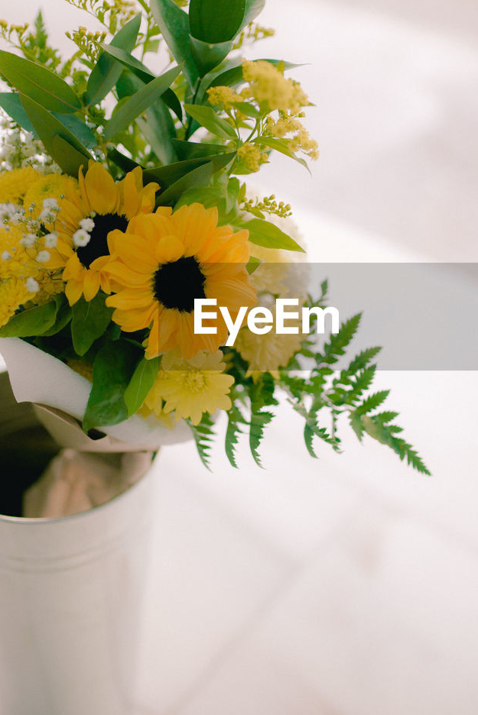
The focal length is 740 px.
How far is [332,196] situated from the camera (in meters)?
2.42

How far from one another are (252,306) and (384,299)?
1.40 meters

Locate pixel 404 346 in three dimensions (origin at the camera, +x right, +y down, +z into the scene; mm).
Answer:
(401, -27, 1788)

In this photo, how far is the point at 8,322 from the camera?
1.89 feet

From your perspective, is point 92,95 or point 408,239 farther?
point 408,239

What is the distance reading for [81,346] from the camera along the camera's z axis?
23.0 inches

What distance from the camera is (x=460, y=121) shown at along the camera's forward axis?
2957 millimetres

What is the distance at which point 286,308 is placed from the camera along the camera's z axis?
63 centimetres

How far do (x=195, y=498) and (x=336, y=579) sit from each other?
0.30 meters

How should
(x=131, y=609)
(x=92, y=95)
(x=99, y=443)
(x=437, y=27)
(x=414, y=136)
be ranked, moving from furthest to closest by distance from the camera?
(x=437, y=27) > (x=414, y=136) > (x=131, y=609) > (x=99, y=443) > (x=92, y=95)

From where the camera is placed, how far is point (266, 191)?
7.52 feet

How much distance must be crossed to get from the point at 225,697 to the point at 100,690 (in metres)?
0.24

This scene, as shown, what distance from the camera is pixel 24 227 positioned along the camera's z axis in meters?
0.56

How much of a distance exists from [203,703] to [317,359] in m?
0.67

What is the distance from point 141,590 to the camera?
928mm

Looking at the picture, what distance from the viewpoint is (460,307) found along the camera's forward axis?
1.93 m

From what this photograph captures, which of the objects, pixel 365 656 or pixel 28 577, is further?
pixel 365 656

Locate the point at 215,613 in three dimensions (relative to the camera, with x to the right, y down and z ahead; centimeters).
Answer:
(-4, 41, 122)

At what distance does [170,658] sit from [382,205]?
167 centimetres

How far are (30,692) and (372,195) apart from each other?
1.94m

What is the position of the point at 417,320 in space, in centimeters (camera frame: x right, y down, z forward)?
(45, -9, 187)

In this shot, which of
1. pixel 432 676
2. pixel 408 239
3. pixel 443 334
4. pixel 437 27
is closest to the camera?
pixel 432 676

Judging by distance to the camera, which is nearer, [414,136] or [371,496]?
[371,496]
